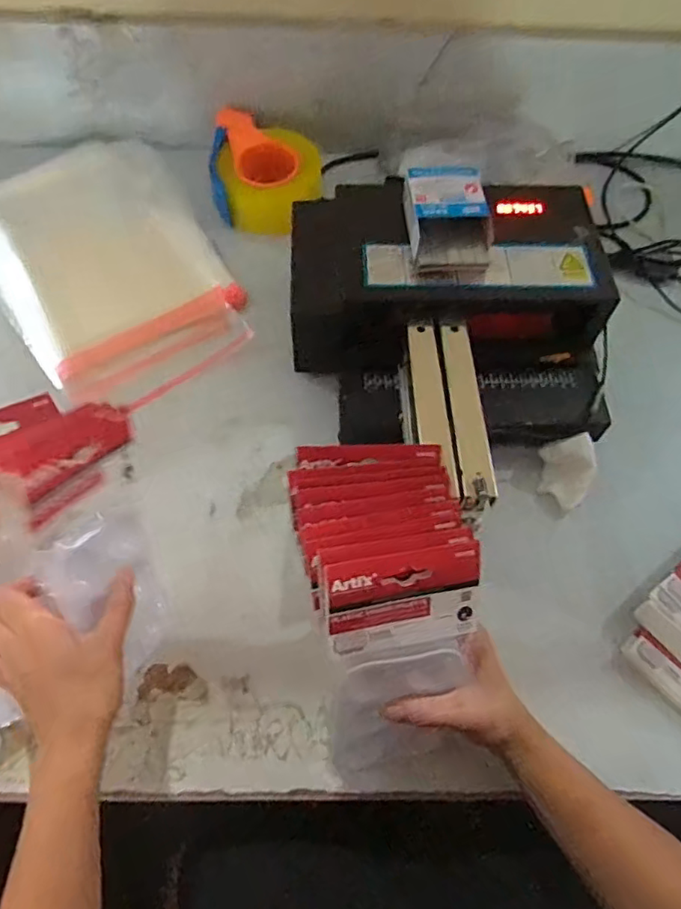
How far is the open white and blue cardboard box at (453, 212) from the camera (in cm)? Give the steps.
Endpoints: (448, 166), (448, 272)
True size: about 9.9 cm
Apparent size = 272 - 166 = 106 px
Focal length: about 590 px
Depth = focal length * true size / apparent size = 590 * 9.9 / 106 = 55.1 cm
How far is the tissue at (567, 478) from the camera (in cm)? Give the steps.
Endpoints: (567, 438), (567, 512)
True size: about 7.1 cm
Apparent size = 512 - 438 = 74 px
Depth = focal length * true size / apparent size = 590 * 7.1 / 74 = 56.6 cm
